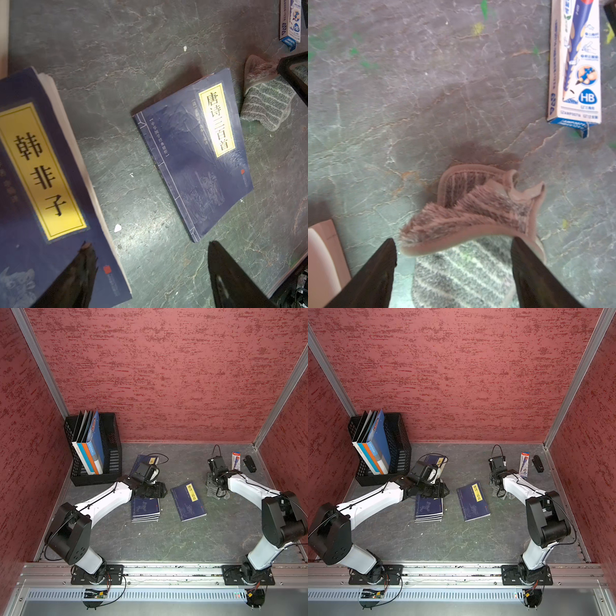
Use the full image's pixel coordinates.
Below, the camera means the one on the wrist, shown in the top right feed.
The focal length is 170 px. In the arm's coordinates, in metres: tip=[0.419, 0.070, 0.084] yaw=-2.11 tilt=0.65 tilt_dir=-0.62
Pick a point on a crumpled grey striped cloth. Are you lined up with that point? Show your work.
Crumpled grey striped cloth: at (470, 213)
Where the gripper would land if lowered vertically: (451, 239)
Error right in the picture ≈ 0.015 m
Error up in the picture ≈ 0.015 m
Picture right, in the arm's axes = (cos(yaw), sin(yaw)) = (cos(-2.11), sin(-2.11)) = (-0.513, -0.858)
Picture up, in the arm's axes = (-sin(yaw), cos(yaw)) = (0.858, -0.513)
Move = error right * picture right + error up * picture up = 0.015 * (-0.513, -0.858) + 0.015 * (0.858, -0.513) = (0.005, -0.021) m
New position = tip + move = (0.419, 0.070) + (0.005, -0.021) = (0.424, 0.049) m
Distance to move = sqrt(0.005^2 + (-0.021)^2) = 0.022 m
Lined up (within 0.02 m)? 0.022 >= 0.02, so no
